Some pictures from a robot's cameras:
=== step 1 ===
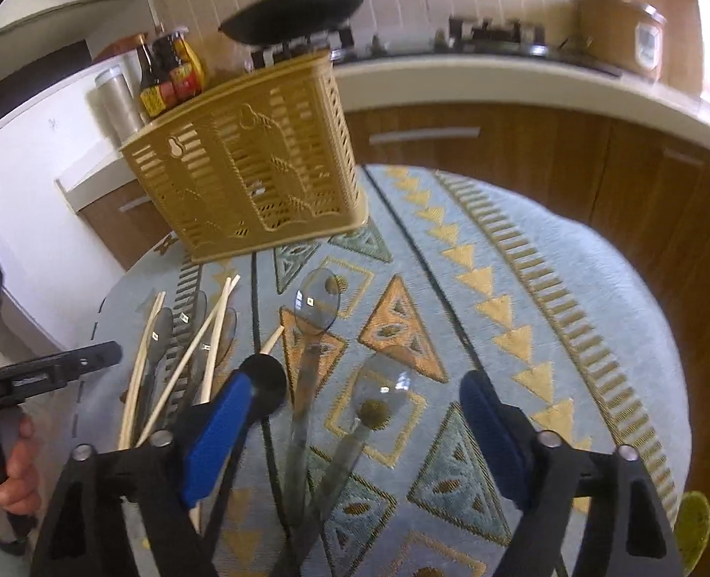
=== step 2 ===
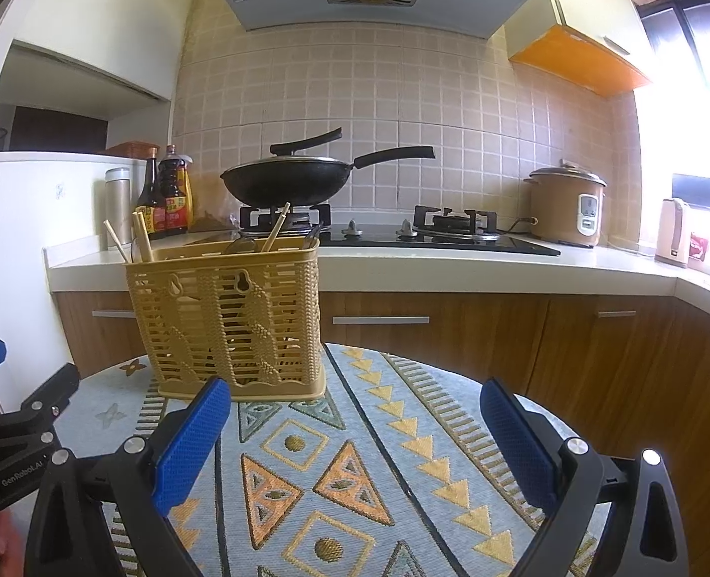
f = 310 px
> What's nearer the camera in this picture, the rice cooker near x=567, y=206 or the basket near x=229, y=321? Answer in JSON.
{"result": "basket"}
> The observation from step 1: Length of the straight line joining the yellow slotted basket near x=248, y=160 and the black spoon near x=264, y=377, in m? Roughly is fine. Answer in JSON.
{"result_m": 0.16}
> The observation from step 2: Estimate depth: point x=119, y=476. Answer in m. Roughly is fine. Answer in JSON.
{"result_m": 0.05}
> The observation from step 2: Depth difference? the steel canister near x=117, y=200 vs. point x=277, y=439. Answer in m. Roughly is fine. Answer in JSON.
{"result_m": 0.34}
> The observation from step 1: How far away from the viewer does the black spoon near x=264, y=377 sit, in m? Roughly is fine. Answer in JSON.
{"result_m": 0.18}
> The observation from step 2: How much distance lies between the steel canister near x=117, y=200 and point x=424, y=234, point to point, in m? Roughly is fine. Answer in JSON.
{"result_m": 0.75}
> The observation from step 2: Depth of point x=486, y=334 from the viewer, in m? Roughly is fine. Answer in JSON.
{"result_m": 0.48}
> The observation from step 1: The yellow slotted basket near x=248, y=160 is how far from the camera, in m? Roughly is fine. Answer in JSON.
{"result_m": 0.21}
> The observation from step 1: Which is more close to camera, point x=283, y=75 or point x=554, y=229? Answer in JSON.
{"result": "point x=283, y=75"}
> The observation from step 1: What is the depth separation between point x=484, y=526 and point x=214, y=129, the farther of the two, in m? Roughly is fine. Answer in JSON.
{"result_m": 0.07}
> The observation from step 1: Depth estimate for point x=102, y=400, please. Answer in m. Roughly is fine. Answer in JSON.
{"result_m": 0.21}
